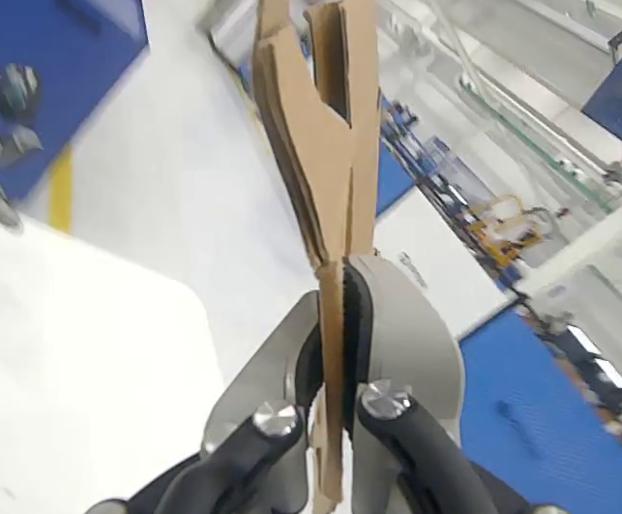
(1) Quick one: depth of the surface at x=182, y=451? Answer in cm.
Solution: 75 centimeters
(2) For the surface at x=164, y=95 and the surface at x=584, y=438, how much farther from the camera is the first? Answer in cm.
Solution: 174 centimeters
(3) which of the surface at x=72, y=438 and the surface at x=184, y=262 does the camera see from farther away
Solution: The surface at x=184, y=262
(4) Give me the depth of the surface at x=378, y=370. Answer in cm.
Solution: 10 centimeters
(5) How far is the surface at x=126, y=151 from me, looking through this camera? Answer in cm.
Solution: 301 centimeters
